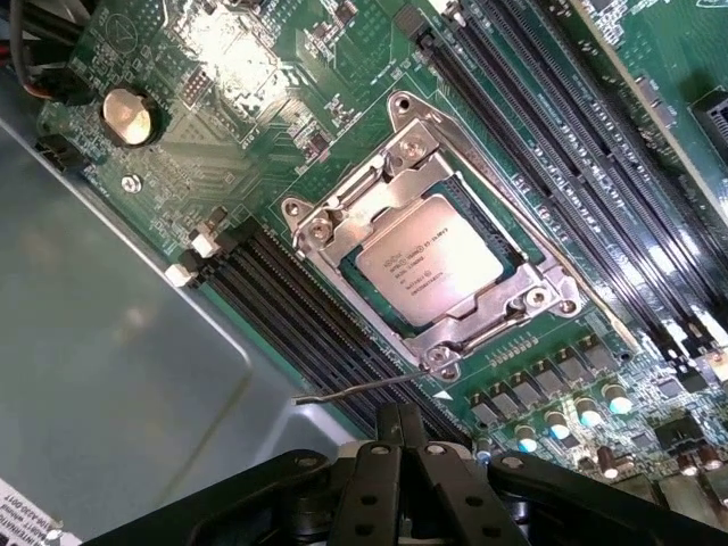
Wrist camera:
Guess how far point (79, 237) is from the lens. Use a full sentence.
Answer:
Relative to the camera, point (79, 237) sits at a depth of 174 millimeters.
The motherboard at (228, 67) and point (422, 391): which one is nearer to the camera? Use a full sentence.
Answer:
Between point (422, 391) and the motherboard at (228, 67), the nearer to the camera turns out to be the motherboard at (228, 67).
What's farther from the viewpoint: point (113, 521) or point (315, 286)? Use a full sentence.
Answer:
Of point (113, 521) and point (315, 286), the one with the larger depth is point (315, 286).
